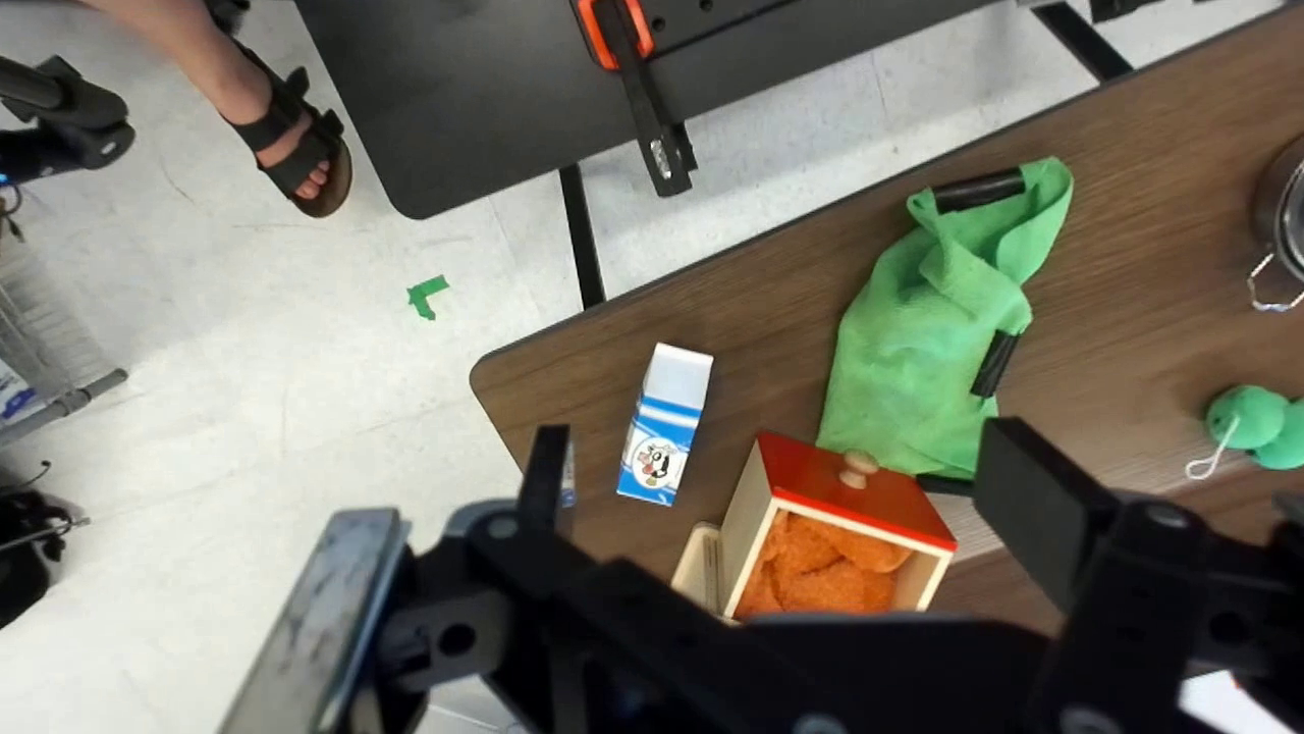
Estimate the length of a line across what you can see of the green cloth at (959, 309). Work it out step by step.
Physical size ≈ 10.7 cm
Edges: (869, 279), (1025, 331)
Size in pixels = √((1025 - 869)² + (331 - 279)²) = 164 px
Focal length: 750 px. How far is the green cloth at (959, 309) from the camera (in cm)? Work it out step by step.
Distance = focal length · physical size / size in pixels = 750 · 10.7 / 164 = 48.9 cm
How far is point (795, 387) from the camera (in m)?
0.51
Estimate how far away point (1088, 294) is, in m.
0.47
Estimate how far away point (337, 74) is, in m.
0.43
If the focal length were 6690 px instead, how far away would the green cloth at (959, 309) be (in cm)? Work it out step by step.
Distance = focal length · physical size / size in pixels = 6690 · 10.7 / 164 = 436.5 cm
